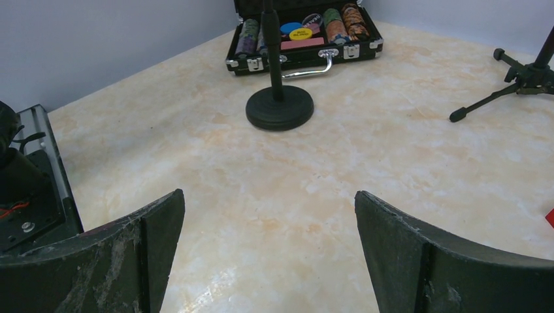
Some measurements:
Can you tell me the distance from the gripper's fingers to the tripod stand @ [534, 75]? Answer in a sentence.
It measures 42.9 centimeters.

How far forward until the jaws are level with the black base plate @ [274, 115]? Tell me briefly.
The black base plate @ [274, 115]: 24.9 centimeters.

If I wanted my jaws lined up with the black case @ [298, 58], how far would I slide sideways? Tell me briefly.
From here, 4.6 centimeters right.

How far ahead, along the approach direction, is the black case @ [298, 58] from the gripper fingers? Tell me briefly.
Approximately 40.9 centimeters.

